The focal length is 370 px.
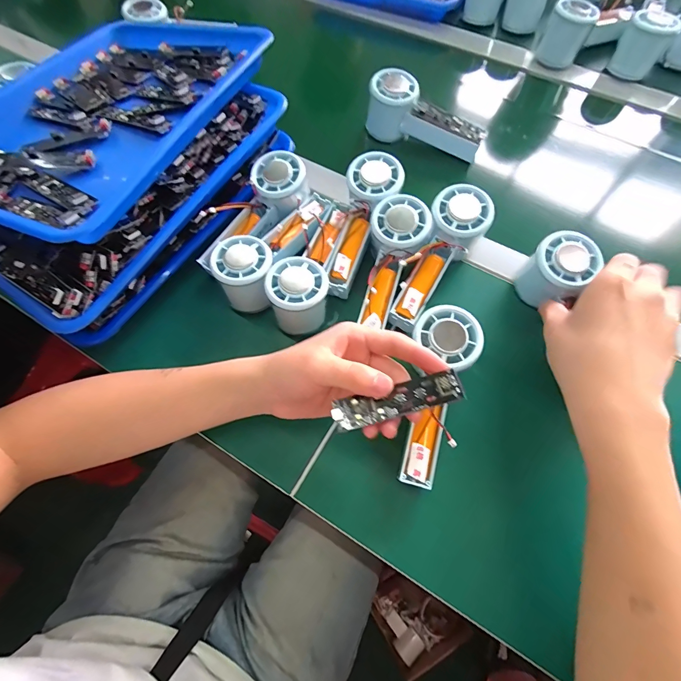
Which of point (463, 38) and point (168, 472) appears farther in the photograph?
point (463, 38)

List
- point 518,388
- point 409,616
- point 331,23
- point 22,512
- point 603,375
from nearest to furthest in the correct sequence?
point 603,375
point 518,388
point 409,616
point 22,512
point 331,23

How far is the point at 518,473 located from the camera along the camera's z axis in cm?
32.4

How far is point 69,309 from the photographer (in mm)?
328

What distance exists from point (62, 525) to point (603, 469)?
130.9 centimetres

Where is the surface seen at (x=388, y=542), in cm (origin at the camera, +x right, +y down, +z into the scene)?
(4.1, 17.2, 31.0)

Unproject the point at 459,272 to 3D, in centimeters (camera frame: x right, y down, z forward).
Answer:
(13.0, -7.4, 40.1)

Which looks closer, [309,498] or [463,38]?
[309,498]

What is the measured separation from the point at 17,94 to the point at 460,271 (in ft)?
1.730

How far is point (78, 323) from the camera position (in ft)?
1.085

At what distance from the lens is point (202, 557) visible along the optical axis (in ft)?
1.509

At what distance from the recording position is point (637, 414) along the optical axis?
0.234 meters

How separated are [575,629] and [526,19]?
74.4cm

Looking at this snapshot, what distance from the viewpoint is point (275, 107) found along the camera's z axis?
15.58 inches

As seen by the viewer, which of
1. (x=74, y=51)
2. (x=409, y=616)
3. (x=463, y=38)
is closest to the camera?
(x=74, y=51)

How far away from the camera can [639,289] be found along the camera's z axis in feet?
0.853

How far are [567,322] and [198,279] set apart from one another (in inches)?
14.15

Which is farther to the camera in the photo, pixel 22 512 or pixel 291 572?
pixel 22 512

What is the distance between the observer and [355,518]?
1.041 ft

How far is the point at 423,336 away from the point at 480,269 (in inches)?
5.30

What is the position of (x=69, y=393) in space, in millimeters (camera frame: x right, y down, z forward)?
(-231, 45, 311)

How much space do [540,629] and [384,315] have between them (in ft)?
0.875

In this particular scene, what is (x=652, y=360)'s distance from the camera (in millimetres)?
248
